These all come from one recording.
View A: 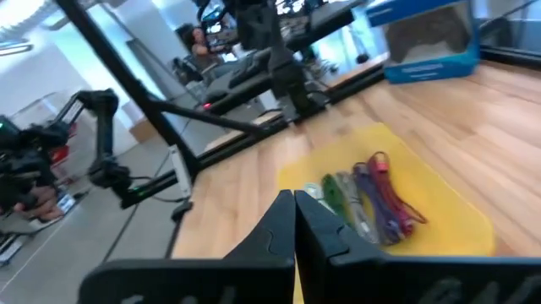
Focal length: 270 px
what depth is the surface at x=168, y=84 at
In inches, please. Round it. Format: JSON {"answer_in": 183}
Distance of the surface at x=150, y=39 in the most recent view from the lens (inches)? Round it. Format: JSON {"answer_in": 183}
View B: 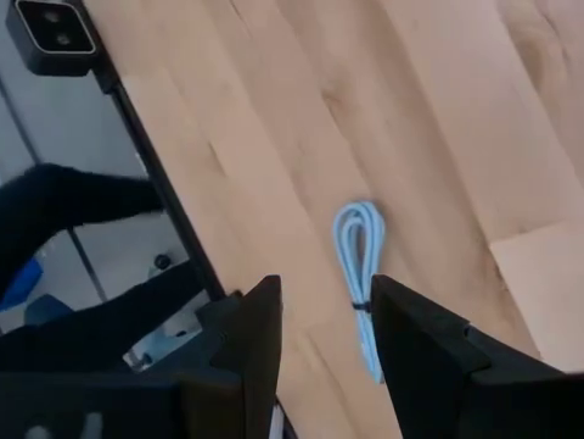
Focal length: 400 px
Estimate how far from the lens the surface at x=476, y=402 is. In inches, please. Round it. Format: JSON {"answer_in": 2}
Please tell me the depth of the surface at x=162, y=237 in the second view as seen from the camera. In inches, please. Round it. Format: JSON {"answer_in": 64}
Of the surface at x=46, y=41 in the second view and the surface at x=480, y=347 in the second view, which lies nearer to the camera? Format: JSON {"answer": "surface at x=480, y=347 in the second view"}
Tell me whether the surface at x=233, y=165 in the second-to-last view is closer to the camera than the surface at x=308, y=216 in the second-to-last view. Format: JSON {"answer": false}
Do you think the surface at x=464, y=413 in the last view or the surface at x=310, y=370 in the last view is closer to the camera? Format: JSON {"answer": "surface at x=464, y=413 in the last view"}
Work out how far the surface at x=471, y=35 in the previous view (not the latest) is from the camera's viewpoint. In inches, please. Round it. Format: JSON {"answer_in": 20}
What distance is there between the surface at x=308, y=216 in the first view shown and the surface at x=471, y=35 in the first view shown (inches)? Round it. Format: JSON {"answer_in": 25}
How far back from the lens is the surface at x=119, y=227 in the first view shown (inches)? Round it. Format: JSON {"answer_in": 113}
